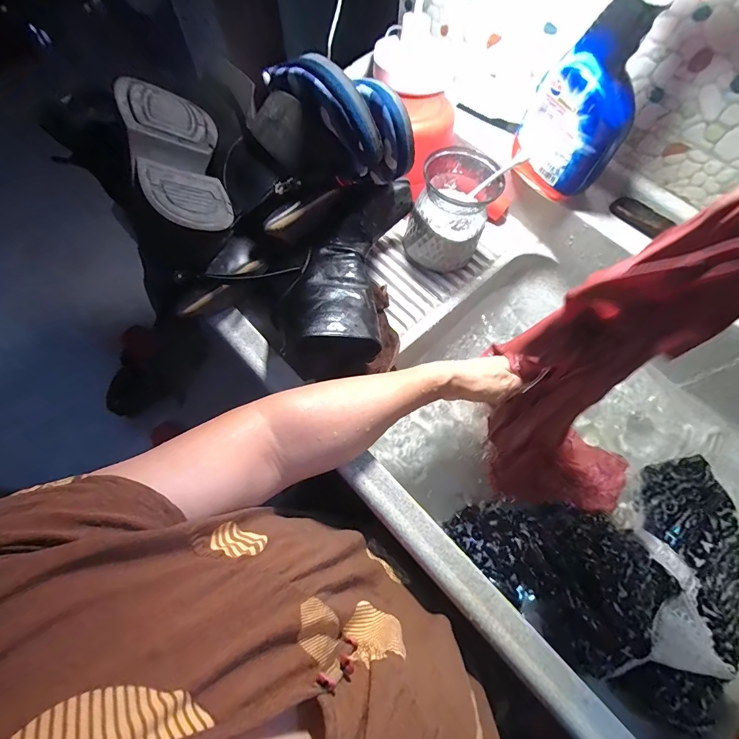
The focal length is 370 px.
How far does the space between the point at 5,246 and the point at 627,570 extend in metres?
1.317

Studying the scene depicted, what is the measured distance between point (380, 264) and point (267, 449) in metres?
0.326

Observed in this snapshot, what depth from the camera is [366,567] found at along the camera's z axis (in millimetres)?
346

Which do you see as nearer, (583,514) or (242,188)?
(242,188)

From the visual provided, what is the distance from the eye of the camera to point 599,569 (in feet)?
1.463

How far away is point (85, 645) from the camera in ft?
0.508

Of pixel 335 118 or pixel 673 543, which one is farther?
pixel 673 543

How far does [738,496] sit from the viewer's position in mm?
527

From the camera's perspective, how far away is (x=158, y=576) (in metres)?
0.198

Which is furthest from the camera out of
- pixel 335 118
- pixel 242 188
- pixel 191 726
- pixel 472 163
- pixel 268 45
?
pixel 268 45

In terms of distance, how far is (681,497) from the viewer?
515 millimetres

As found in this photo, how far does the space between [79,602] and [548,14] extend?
0.718m

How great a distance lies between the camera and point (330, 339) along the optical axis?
371 millimetres

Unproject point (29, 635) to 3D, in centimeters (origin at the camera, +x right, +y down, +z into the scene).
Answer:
(-13.7, 10.7, 14.8)

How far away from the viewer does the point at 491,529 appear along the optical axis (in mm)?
493

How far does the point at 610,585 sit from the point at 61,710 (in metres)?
0.514

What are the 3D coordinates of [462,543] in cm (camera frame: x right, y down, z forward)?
(12.4, 23.2, 48.9)

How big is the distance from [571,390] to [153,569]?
387 millimetres

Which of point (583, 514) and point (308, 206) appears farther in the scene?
point (583, 514)

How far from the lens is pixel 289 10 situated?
1008 millimetres

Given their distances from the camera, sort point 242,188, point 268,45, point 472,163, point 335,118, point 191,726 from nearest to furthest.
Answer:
point 191,726
point 335,118
point 242,188
point 472,163
point 268,45

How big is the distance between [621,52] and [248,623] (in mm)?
598

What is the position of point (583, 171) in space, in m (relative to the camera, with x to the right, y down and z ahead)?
(0.272, -0.252, 0.468)
